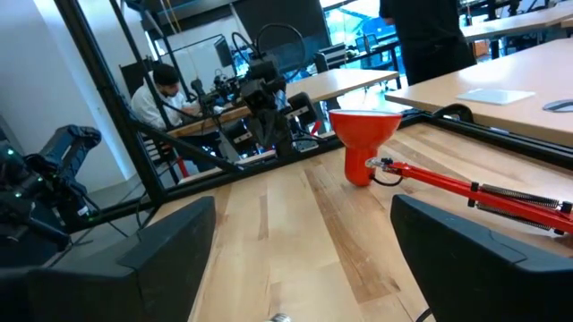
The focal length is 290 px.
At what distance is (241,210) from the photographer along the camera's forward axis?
1.913 feet

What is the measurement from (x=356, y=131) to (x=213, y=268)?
299 millimetres

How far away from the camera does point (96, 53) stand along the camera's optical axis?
64.8cm

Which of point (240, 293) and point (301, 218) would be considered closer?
point (240, 293)

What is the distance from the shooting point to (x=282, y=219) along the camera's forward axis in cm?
50.4

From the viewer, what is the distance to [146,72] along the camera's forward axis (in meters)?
2.17

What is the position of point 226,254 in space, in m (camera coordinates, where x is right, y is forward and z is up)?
(-0.093, 0.452, -0.142)

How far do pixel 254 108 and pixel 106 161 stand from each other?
14.205 ft

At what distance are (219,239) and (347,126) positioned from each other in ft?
0.94

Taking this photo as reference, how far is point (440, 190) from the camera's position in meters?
0.44

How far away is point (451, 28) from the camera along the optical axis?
4.622 ft

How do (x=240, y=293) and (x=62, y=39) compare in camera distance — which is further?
(x=62, y=39)

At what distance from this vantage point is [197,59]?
3.79 m

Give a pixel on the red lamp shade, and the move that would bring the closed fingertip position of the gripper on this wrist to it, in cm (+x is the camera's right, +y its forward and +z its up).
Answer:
(366, 134), offset (11.4, 35.1, 6.2)

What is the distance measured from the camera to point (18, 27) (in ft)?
11.48

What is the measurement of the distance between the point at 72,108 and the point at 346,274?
180.96 inches

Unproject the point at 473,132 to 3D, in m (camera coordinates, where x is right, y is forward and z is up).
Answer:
(0.370, 0.579, 0.059)

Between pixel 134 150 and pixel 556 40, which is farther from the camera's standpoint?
pixel 556 40
